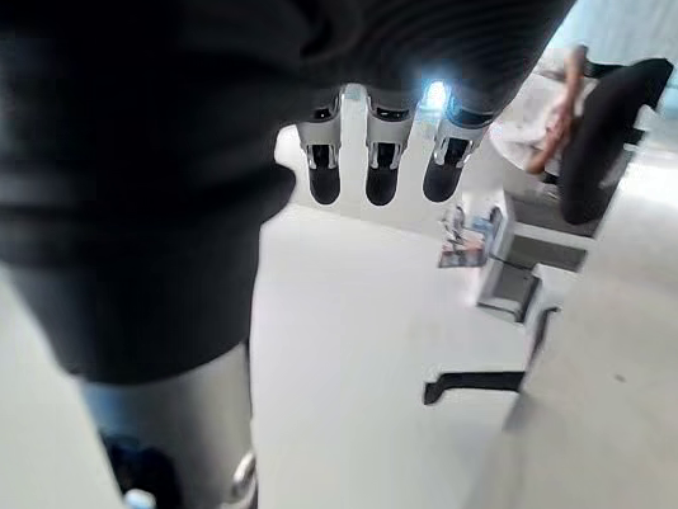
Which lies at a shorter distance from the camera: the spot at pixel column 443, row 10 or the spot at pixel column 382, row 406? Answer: The spot at pixel column 443, row 10
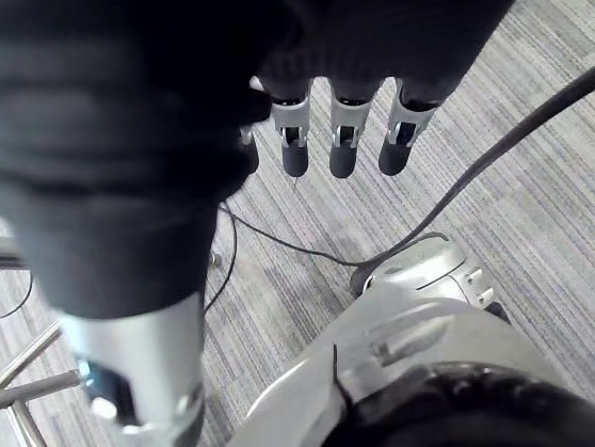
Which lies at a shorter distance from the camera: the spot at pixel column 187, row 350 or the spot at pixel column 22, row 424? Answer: The spot at pixel column 187, row 350
